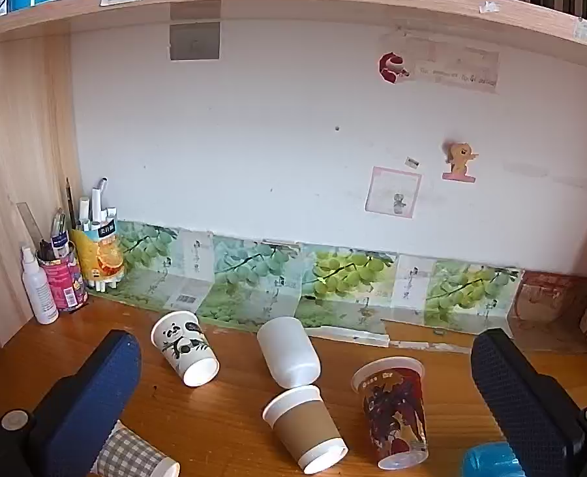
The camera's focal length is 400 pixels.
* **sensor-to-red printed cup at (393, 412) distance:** 395 mm
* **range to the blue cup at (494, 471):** 331 mm
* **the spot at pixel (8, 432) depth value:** 61 mm
